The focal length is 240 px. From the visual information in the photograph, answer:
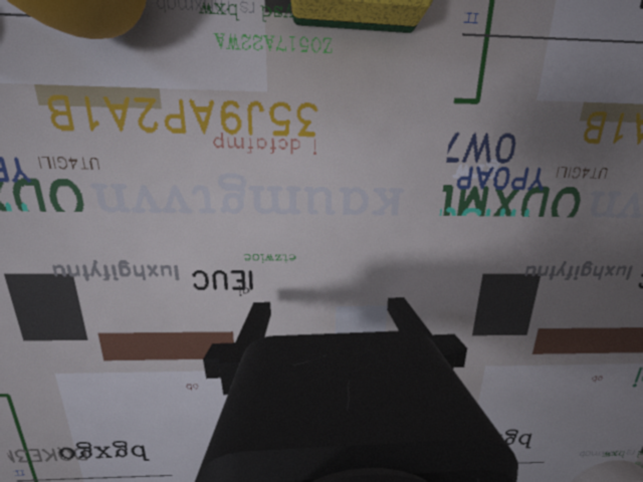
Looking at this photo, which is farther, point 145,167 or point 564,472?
point 564,472

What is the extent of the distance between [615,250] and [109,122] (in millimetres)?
370

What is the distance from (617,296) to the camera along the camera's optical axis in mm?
197

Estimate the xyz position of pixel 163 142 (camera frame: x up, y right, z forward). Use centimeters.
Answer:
(6.4, -10.2, 15.7)

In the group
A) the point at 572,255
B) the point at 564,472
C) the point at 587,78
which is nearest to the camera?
the point at 587,78

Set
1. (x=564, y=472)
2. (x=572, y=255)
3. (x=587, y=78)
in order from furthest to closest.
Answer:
(x=564, y=472), (x=572, y=255), (x=587, y=78)

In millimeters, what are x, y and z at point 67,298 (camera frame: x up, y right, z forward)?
(-42, -185, 178)

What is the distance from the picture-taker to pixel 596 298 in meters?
0.196

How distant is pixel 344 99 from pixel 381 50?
36mm

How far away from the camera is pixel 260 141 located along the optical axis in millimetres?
160

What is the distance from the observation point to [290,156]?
0.162 m

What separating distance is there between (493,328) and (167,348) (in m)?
0.261

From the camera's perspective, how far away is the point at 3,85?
147 millimetres

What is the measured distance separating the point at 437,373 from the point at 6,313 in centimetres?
28.6

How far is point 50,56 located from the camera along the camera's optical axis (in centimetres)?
14.4

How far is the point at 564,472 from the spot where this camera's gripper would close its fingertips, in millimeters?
303

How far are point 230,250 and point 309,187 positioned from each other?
0.072 meters

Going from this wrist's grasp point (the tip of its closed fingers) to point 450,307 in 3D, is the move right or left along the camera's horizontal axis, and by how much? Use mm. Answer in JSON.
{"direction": "right", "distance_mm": 96}

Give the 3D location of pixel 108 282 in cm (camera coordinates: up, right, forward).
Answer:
(-3.0, -15.5, 17.7)

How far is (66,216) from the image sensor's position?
0.165m

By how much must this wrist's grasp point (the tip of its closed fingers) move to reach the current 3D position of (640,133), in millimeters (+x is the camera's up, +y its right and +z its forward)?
(118, 215, 1)

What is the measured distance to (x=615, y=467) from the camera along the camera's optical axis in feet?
0.762

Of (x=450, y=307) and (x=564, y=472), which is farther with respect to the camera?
(x=564, y=472)

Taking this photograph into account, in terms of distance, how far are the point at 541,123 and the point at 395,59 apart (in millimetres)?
108

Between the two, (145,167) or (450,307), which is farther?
(450,307)

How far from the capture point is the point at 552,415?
222 mm

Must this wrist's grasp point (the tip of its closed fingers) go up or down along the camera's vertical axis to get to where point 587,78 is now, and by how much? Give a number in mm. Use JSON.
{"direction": "up", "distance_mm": 150}
